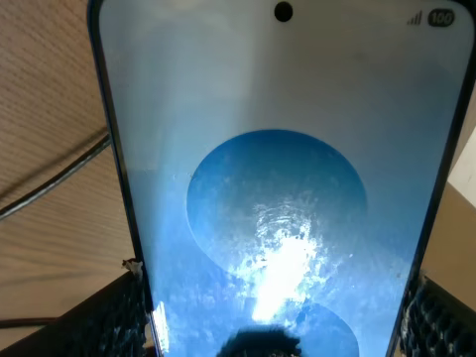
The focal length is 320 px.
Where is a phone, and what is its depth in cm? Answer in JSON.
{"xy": [285, 103], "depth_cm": 7.1}
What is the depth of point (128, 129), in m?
0.075
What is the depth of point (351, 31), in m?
0.067
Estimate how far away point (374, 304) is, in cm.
8.8
